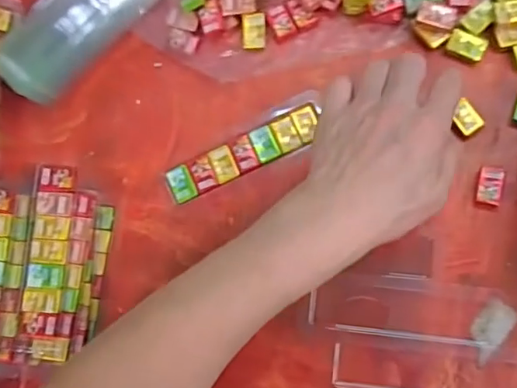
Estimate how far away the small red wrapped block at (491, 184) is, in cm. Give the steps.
Edges: (493, 166), (486, 206)
Real size: about 2.8 cm
Apparent size = sqrt((493 - 486)^2 + (206 - 166)^2) = 41 px
Focal length: about 520 px
Distance = focal length * real size / apparent size = 520 * 2.8 / 41 = 35.5 cm
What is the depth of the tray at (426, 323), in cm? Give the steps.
Edges: (312, 292), (510, 335)
Real size: about 14.0 cm
Apparent size = sqrt((510 - 312)^2 + (335 - 292)^2) = 203 px
Distance = focal length * real size / apparent size = 520 * 14.0 / 203 = 35.9 cm
